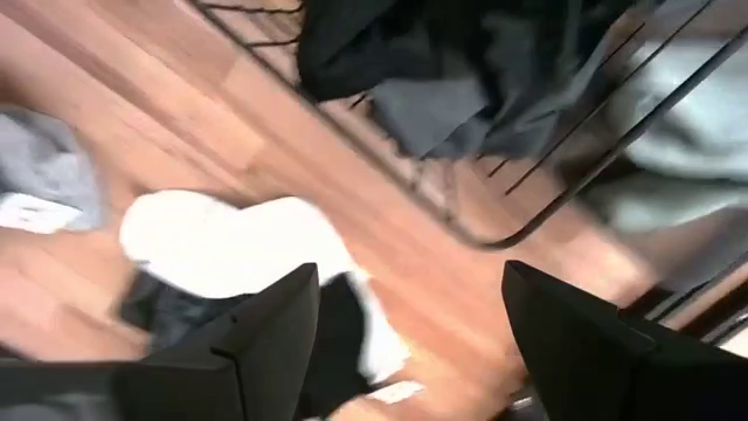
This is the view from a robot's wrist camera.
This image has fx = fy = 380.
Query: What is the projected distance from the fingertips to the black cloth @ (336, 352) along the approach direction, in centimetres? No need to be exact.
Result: 18 centimetres
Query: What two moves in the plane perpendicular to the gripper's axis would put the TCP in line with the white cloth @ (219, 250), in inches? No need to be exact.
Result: left: 6 inches, down: 3 inches
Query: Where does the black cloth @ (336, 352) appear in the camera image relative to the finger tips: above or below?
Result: below
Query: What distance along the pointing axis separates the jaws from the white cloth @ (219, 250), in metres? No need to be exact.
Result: 0.19 metres
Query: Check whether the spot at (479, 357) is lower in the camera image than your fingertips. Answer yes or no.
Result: yes
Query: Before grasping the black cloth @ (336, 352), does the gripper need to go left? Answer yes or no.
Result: yes
